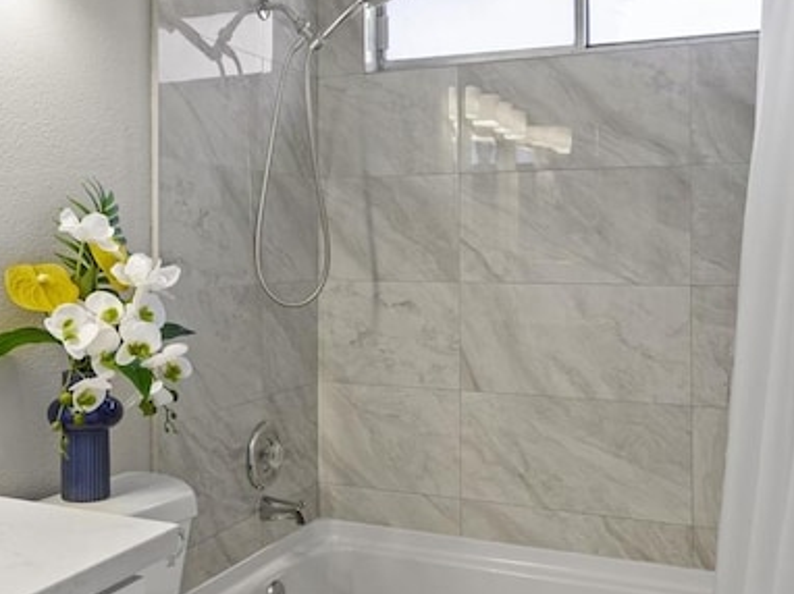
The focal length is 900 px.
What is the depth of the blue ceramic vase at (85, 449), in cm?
165.6
